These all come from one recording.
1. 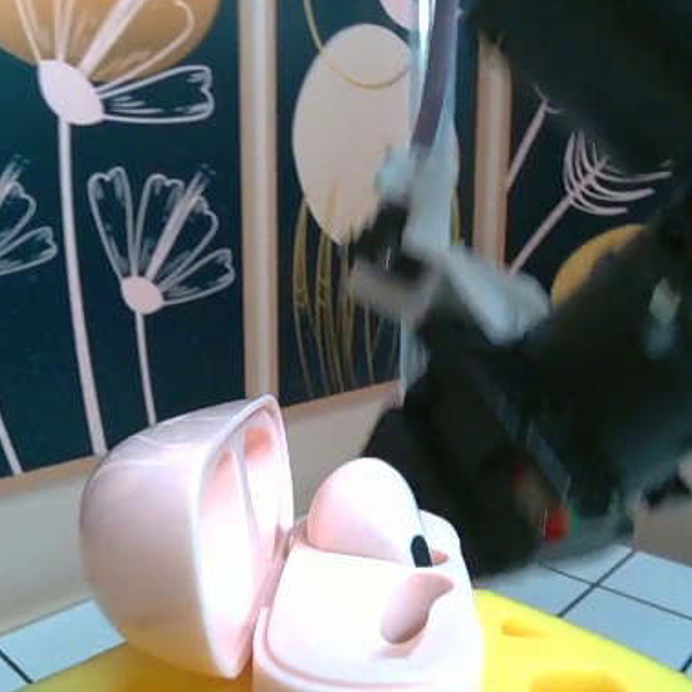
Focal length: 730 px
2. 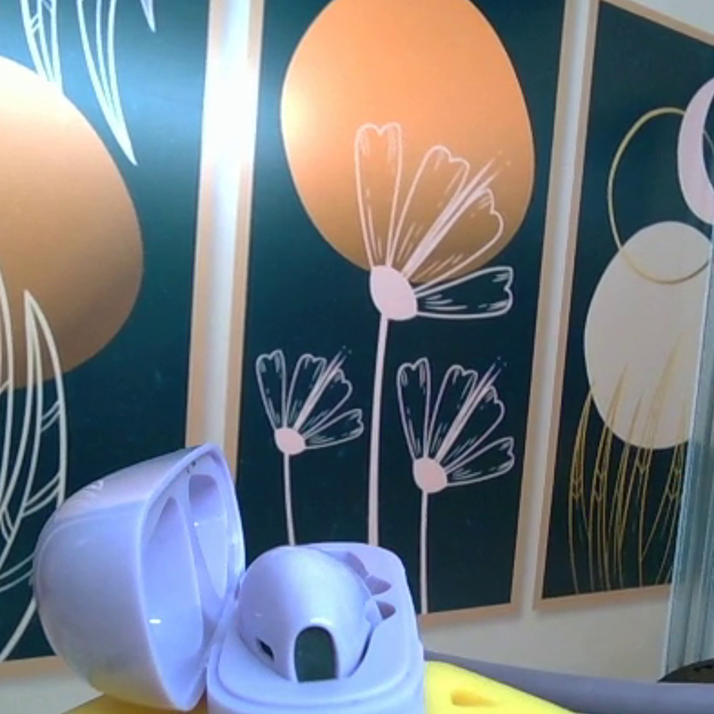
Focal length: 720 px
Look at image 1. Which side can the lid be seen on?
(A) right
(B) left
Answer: B
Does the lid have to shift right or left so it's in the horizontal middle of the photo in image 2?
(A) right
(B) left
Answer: A
